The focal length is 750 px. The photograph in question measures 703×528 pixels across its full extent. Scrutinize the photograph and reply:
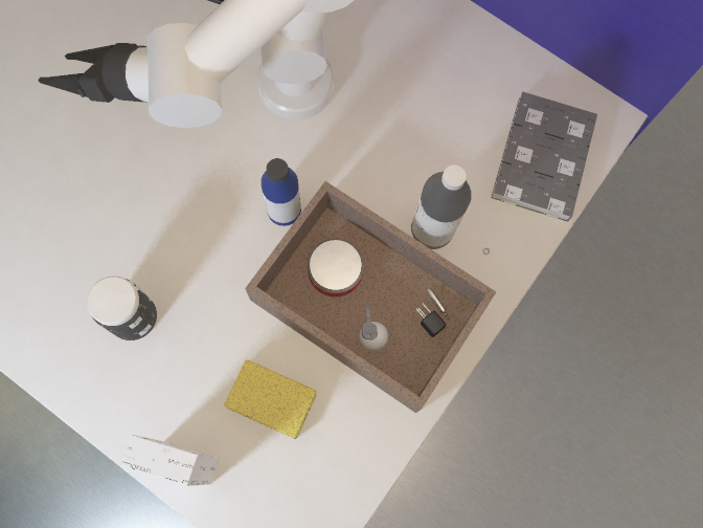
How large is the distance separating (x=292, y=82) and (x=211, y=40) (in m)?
0.203

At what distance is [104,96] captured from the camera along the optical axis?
102.3 cm

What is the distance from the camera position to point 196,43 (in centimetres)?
94.0

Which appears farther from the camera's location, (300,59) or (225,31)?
(300,59)

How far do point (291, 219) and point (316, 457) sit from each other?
356mm

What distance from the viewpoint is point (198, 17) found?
1.264 m

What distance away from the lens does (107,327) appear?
40.09 inches

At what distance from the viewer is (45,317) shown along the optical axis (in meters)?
1.117

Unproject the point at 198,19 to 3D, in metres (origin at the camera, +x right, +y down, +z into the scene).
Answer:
(-0.259, -0.412, 1.263)

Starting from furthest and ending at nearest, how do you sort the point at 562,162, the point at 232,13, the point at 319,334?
the point at 562,162 → the point at 319,334 → the point at 232,13

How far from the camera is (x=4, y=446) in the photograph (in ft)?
5.985

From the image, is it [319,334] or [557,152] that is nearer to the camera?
[319,334]

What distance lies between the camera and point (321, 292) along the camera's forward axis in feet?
3.698

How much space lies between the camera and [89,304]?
1007 millimetres

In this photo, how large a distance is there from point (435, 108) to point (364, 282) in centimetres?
32.1

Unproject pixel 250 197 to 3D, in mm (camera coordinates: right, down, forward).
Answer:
(-159, -105, 1179)

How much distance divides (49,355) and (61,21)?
562mm
